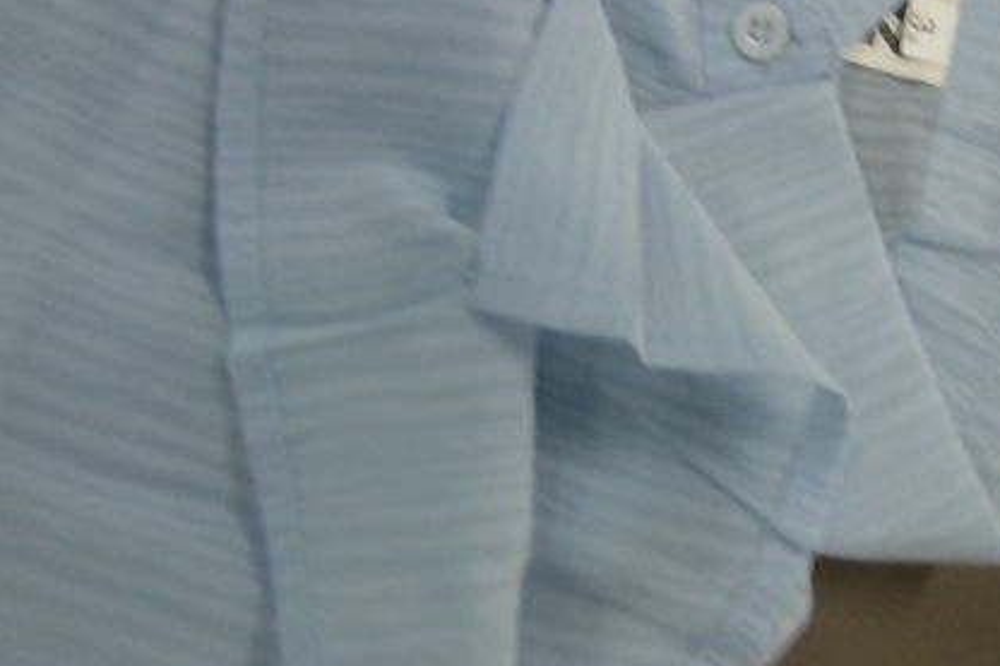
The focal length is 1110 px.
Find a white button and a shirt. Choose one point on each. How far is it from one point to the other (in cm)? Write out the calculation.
White button: pixel (763, 22), depth ≈ 24.1 cm
Shirt: pixel (368, 282), depth ≈ 20.7 cm
Gap across the image ≈ 9.8 cm
Depth gap = 24.1 - 20.7 = 3.4 cm
Distance = √(gap across the image² + depth gap²) = √(9.8² + 3.4²) = 10.4 cm
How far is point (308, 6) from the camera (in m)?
0.211
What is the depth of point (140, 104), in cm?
20.6
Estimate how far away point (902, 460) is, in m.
0.228
